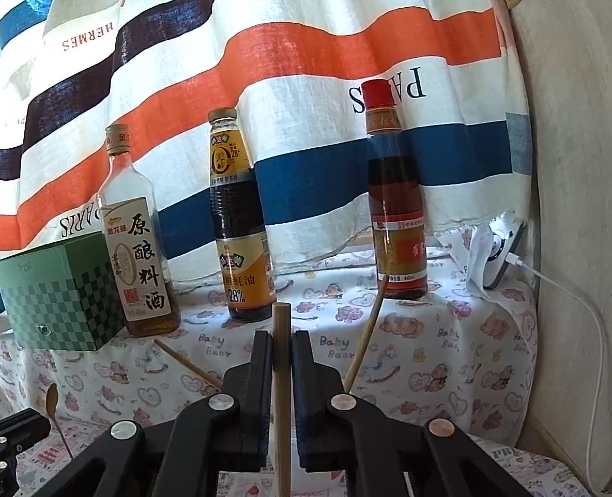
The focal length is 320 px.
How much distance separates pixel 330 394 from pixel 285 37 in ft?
1.048

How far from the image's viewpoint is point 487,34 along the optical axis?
10.21 inches

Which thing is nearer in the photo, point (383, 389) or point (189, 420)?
point (189, 420)

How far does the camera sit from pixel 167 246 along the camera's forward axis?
0.384 metres

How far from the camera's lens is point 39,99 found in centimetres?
28.7

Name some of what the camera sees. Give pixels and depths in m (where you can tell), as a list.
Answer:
- upright wooden chopstick (281,375): 0.116 m
- white cable (601,346)
- wooden board (601,220)

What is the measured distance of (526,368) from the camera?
31.2 cm

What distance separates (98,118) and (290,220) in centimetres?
33.1

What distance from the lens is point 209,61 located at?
12.94 inches

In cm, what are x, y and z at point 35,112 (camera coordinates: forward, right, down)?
(29.2, -37.1, -19.7)

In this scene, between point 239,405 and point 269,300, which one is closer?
point 239,405

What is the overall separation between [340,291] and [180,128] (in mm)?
292

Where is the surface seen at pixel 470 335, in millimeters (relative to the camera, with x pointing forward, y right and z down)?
(308, 183, 93)

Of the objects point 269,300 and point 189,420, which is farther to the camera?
point 269,300

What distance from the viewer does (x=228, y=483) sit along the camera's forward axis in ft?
0.874

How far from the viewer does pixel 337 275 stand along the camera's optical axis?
431 mm

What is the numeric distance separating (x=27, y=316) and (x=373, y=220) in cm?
46.8

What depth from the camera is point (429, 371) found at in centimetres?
33.1
